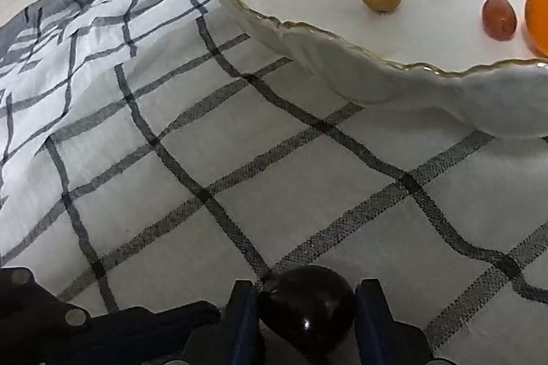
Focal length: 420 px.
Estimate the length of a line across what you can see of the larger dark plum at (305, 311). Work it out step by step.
Physical size ≈ 2.7 cm
Edge pixels: (303, 352), (308, 264)
Size in pixels = sqrt((308 - 303)^2 + (352 - 264)^2) = 88 px
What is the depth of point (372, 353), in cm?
8.9
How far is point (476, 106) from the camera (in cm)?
11.2
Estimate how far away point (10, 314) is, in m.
0.102
